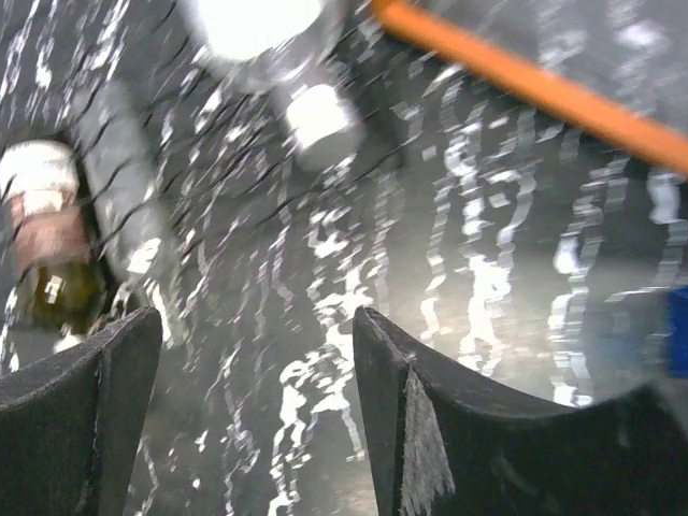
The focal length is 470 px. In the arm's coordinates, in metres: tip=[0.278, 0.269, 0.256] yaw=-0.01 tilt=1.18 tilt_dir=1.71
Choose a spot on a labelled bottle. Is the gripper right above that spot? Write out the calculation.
Labelled bottle: pixel (63, 285)
Going straight down, the gripper lands at: (368, 364)
Error right in the image ≈ -0.245 m
Error up in the image ≈ 0.071 m
Image right, in the arm's axes = (cos(yaw), sin(yaw)) = (cos(-0.01), sin(-0.01)) = (1.000, -0.010)
Image up, in the arm's axes = (-sin(yaw), cos(yaw)) = (0.010, 1.000)
Move = error right · image right + error up · image up = -0.245 · (1.000, -0.010) + 0.071 · (0.010, 1.000) = (-0.244, 0.073) m
Goal = tip + move = (0.278, 0.269) + (-0.244, 0.073) = (0.034, 0.342) m
Length of the move = √((-0.244)² + 0.073²) = 0.255 m
Lined up (within 0.02 m)? 0.255 ≥ 0.02, so no
